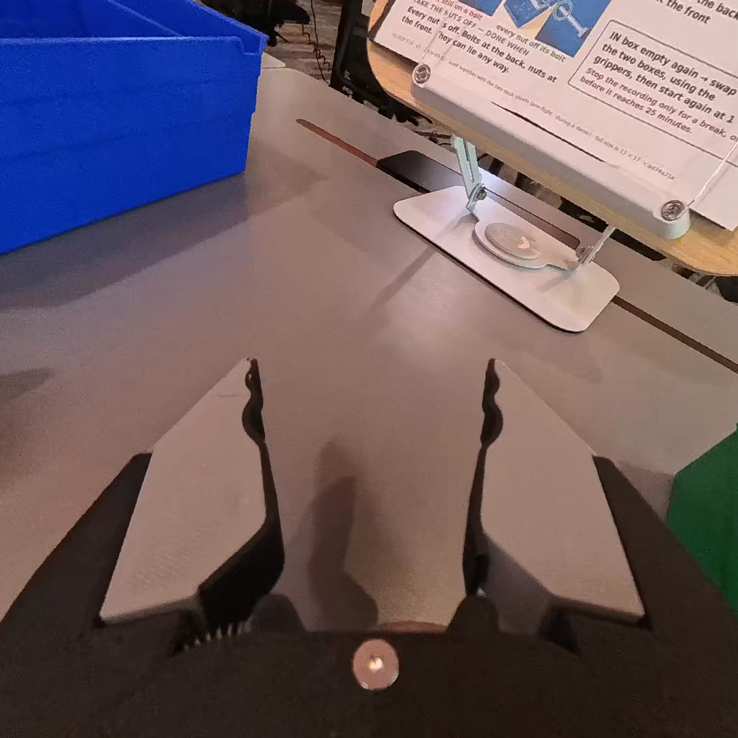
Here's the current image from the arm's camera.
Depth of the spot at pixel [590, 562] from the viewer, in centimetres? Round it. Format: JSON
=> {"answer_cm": 6}
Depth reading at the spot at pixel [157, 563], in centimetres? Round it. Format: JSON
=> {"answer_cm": 6}
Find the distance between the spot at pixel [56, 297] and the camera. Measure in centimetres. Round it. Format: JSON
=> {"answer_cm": 23}
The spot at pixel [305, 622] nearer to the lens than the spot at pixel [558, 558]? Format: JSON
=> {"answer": false}
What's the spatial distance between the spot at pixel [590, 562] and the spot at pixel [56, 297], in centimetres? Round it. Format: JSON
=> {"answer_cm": 28}
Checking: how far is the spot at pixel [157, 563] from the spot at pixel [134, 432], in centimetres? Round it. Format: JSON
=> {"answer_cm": 14}
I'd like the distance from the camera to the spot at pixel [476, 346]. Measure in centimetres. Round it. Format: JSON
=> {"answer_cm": 30}
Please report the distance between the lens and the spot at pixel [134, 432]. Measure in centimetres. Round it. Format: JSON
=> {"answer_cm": 19}
